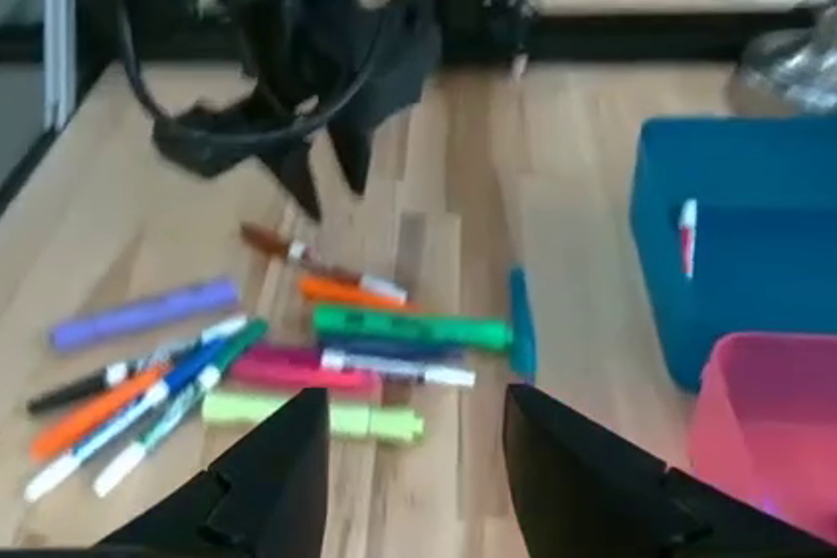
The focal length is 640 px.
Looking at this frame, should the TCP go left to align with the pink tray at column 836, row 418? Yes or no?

No

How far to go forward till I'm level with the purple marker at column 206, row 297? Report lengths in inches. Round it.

12

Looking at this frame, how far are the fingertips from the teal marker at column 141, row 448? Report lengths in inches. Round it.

11

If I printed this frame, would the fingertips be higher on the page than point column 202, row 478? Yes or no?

Yes

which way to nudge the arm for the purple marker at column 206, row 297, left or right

left

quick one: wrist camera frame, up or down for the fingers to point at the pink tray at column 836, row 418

down

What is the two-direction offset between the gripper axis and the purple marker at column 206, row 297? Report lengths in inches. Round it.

4 left / 4 down

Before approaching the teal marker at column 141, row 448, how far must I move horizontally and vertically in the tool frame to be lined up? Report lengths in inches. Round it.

5 left / 6 down

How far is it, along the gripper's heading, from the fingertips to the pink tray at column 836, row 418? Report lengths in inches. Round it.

8

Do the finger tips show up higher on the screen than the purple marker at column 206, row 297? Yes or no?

No

